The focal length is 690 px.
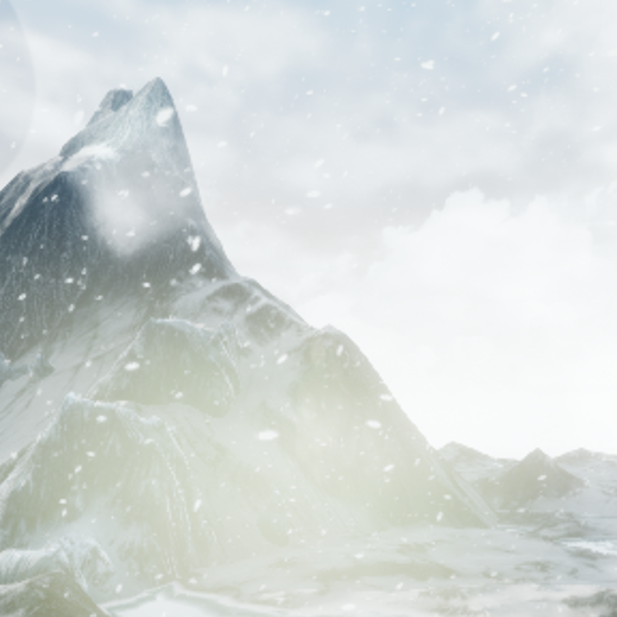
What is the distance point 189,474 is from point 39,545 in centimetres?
604

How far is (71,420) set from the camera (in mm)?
25723

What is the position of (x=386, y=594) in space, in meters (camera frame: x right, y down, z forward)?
(2.21, 8.23, 18.43)

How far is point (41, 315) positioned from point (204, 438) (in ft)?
63.1

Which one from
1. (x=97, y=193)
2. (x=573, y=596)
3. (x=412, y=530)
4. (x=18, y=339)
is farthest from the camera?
(x=97, y=193)

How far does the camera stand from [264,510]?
27.2 m

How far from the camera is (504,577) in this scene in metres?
20.1

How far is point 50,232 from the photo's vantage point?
49.3m

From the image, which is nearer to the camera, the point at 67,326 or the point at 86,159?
the point at 67,326

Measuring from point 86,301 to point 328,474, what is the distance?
22.5 metres

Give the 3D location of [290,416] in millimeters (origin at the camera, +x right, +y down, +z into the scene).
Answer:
(-757, 5430, 33111)

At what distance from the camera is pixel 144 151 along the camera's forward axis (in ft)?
192

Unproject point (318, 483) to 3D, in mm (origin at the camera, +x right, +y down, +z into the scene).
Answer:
(493, 8037, 30362)

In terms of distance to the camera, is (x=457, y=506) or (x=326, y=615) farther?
(x=457, y=506)

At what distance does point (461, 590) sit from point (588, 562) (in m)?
7.94

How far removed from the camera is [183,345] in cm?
3414

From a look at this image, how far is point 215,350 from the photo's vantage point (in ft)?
115

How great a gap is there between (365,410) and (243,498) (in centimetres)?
971

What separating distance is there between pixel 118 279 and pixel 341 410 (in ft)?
67.3

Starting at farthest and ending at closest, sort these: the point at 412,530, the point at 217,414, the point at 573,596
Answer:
the point at 217,414 → the point at 412,530 → the point at 573,596

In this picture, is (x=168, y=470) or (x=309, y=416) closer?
(x=168, y=470)

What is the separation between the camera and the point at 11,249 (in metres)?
47.9

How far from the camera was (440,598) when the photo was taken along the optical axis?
56.7ft
